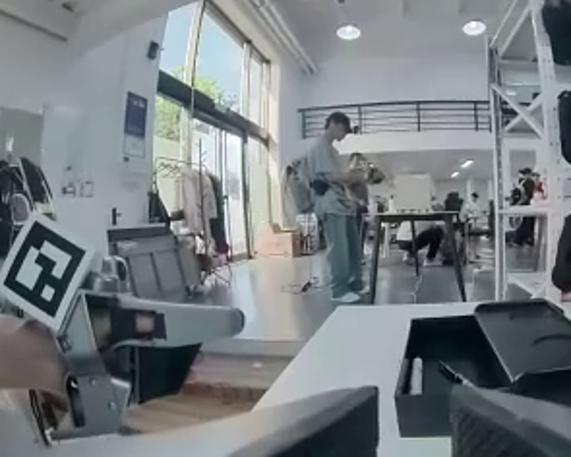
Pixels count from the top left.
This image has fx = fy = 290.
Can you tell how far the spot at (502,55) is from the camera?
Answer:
3.6 feet
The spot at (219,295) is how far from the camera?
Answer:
10.5 feet
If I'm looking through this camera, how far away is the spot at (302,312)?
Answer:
7.5 feet
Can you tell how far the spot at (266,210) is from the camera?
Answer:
20.1 feet
